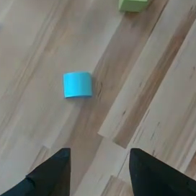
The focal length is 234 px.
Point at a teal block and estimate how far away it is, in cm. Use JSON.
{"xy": [78, 85], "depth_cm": 29.5}
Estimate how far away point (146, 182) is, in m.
0.088
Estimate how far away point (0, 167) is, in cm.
30.6
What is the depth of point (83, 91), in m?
0.295
